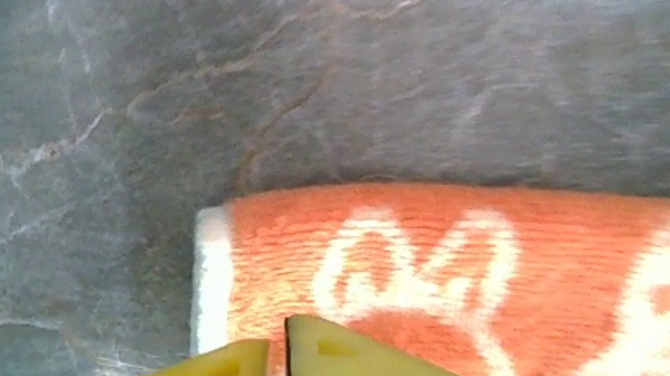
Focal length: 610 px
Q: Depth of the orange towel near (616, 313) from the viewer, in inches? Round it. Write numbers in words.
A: Five inches.
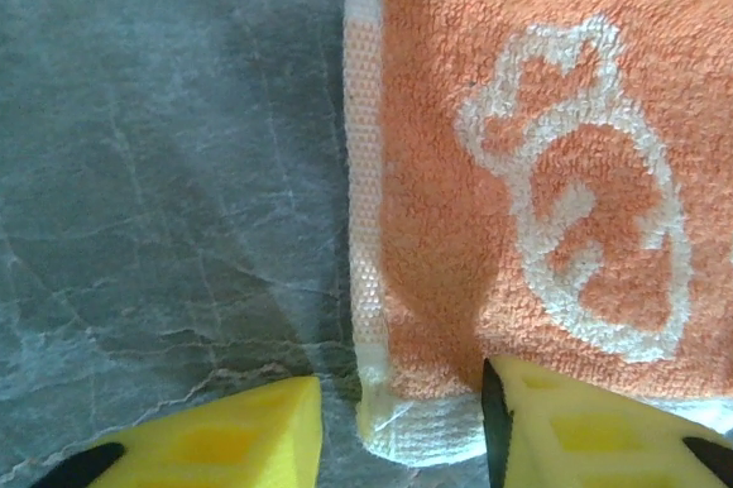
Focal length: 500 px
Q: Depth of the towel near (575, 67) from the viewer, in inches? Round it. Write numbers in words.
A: Three inches.
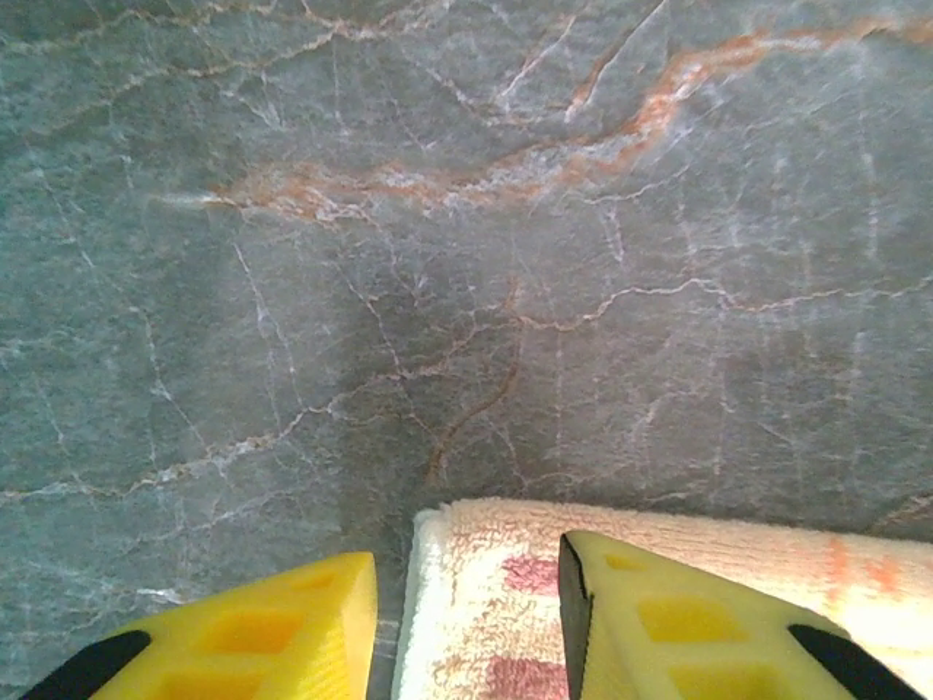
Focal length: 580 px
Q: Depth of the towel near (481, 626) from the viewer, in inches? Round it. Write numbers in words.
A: Five inches.
